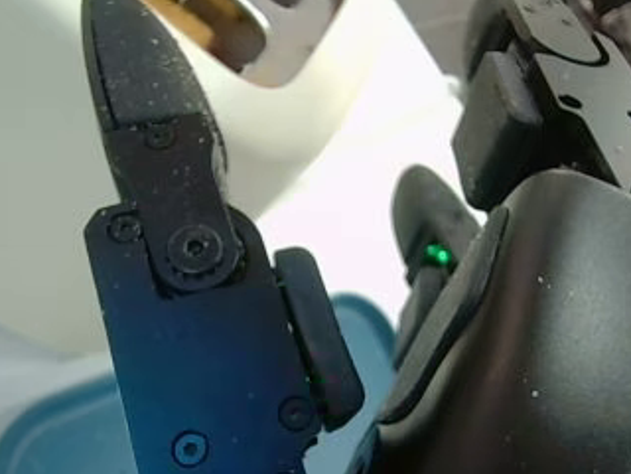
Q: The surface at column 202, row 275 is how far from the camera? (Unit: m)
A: 0.074
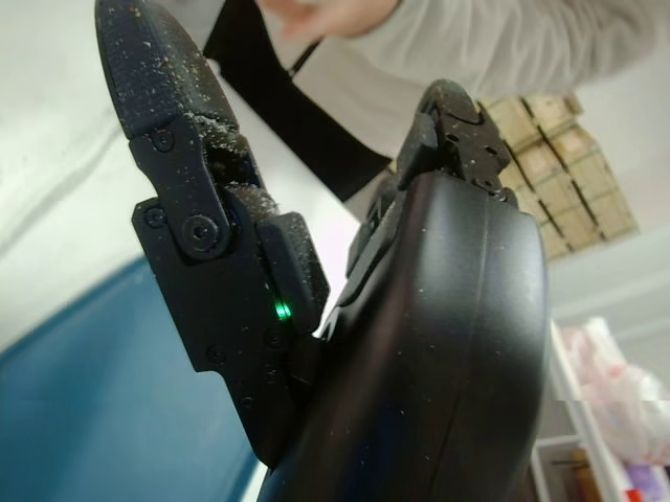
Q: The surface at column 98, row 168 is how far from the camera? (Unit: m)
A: 0.286
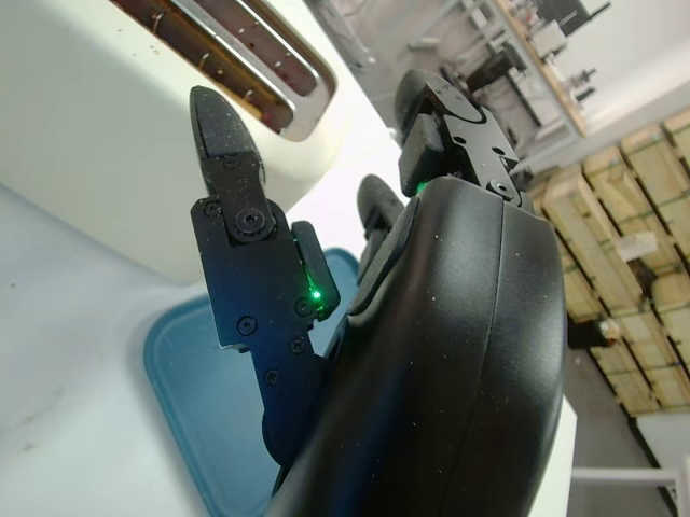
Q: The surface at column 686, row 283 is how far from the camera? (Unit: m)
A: 2.063
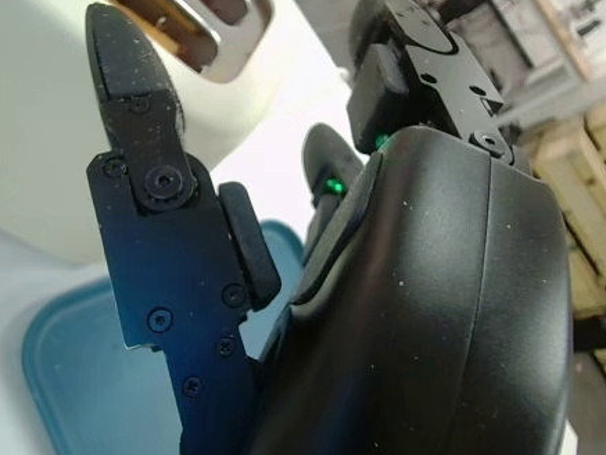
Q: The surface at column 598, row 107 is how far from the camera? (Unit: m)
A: 2.536
